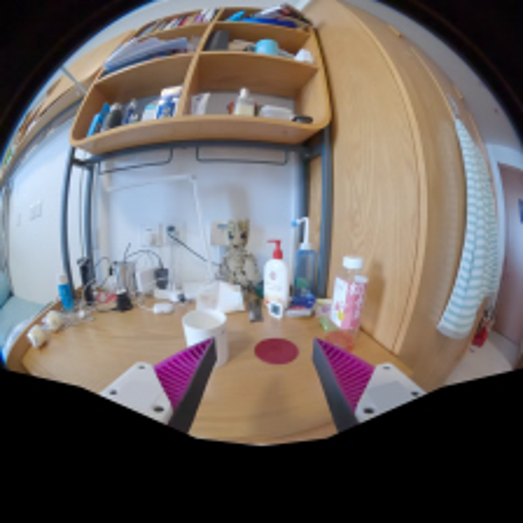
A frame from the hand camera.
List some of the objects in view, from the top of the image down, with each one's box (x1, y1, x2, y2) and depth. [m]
1. blue bottle: [292, 217, 318, 299]; 0.665 m
2. groot figurine: [217, 219, 262, 290]; 0.621 m
3. white pump bottle: [264, 240, 290, 308]; 0.538 m
4. pink plastic bottle: [329, 257, 369, 348]; 0.326 m
5. white tissue pack: [196, 280, 245, 313]; 0.537 m
6. white cup: [182, 311, 229, 367]; 0.357 m
7. dark red round coaster: [254, 339, 299, 364]; 0.381 m

